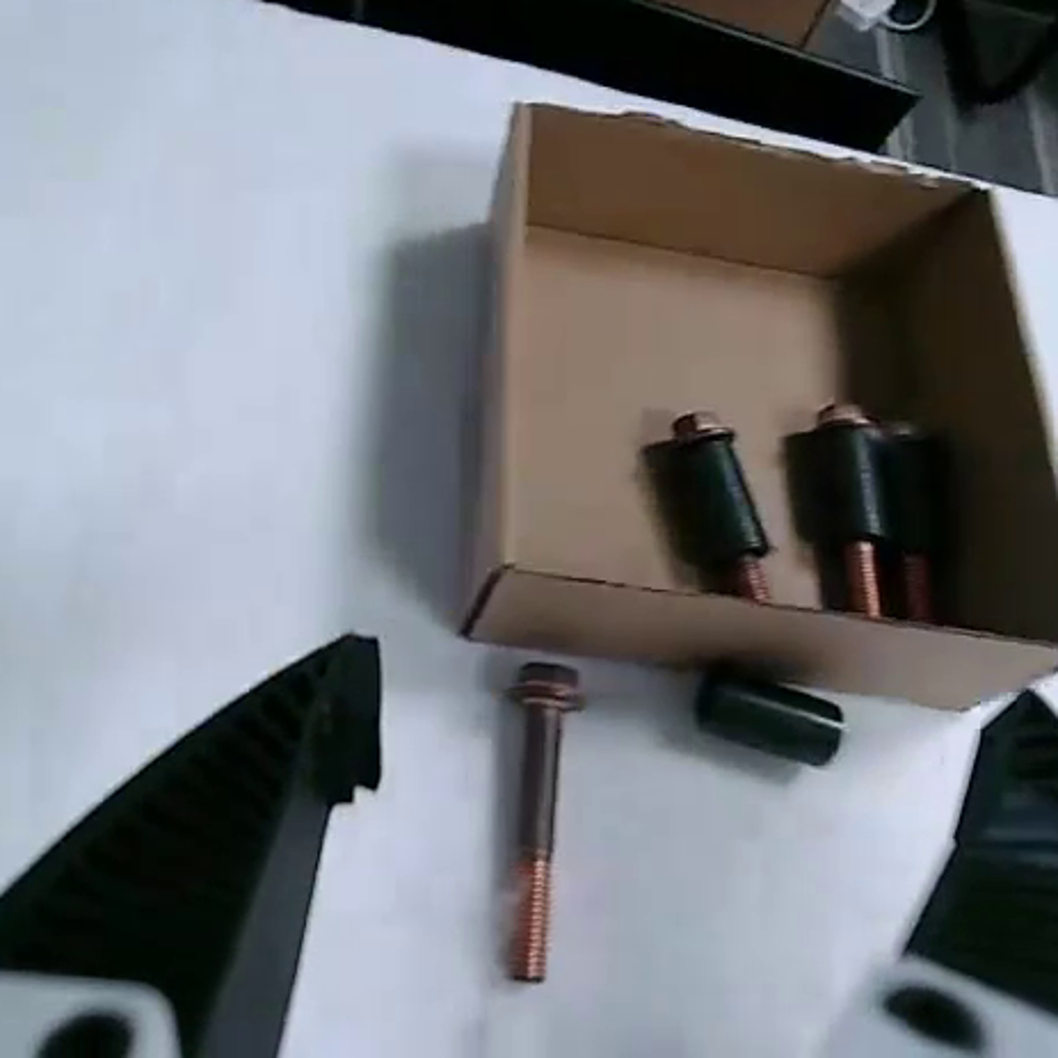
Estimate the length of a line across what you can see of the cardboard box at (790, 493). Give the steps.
Physical span ≈ 15.9 cm
Opposite edges: (776, 680), (816, 156)
Apparent span = √((816 - 776)² + (680 - 156)²) = 526 px
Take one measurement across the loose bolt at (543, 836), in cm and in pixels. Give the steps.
Physical span ≈ 7.2 cm
Opposite edges: (541, 981), (546, 664)
Apparent span = √((546 - 541)² + (981 - 664)²) = 317 px
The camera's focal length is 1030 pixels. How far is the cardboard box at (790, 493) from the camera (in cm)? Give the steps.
Distance = focal length × physical span / apparent span = 1030 × 15.9 / 526 = 31.1 cm
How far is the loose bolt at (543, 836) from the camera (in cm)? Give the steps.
Distance = focal length × physical span / apparent span = 1030 × 7.2 / 317 = 23.4 cm
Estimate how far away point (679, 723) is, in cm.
27.5
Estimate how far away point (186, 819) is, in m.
0.10
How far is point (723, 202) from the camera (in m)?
0.33
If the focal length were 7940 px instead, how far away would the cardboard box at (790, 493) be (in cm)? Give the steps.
Distance = focal length × physical span / apparent span = 7940 × 15.9 / 526 = 240.0 cm
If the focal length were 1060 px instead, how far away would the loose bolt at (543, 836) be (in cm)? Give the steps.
Distance = focal length × physical span / apparent span = 1060 × 7.2 / 317 = 24.1 cm
